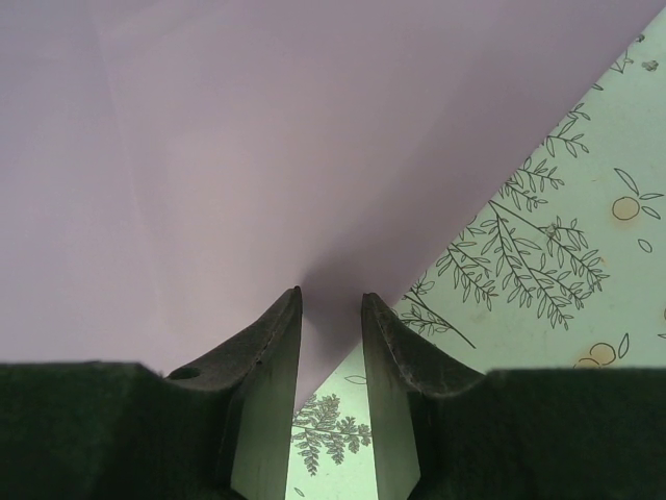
Tell me the distance between the camera and the lilac paper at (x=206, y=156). 14.7 centimeters
Relative to my gripper, is the lilac paper on the left or the right? Left
